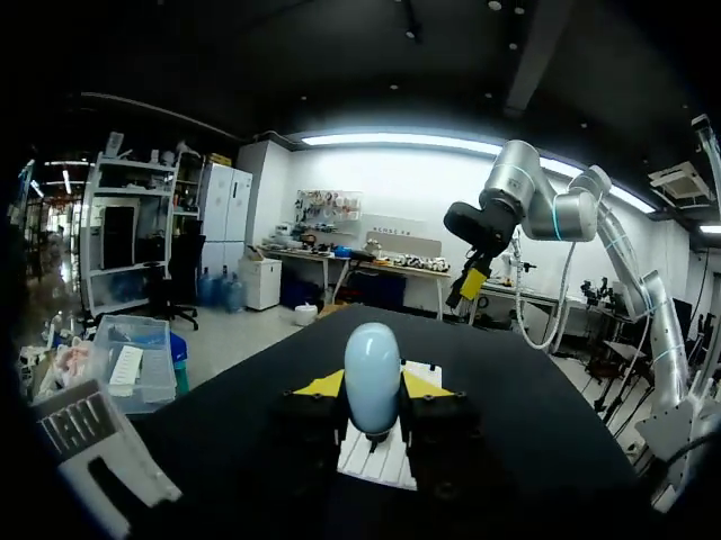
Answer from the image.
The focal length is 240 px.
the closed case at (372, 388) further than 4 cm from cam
Yes.
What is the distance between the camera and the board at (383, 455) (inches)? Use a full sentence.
The board at (383, 455) appears at a camera distance of 8.8 in.
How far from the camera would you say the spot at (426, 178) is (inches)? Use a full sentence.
The estimated depth of the spot at (426, 178) from the camera is 121.1 in.
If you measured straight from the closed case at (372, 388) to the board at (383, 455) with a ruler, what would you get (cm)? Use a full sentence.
The board at (383, 455) lies at a distance from the closed case at (372, 388) of about 21.1 cm.
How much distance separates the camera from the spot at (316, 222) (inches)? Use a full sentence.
The camera sees the spot at (316, 222) at a depth of 139.7 in.
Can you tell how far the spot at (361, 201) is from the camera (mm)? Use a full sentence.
In camera coordinates, the spot at (361, 201) has a depth of 3343 mm.
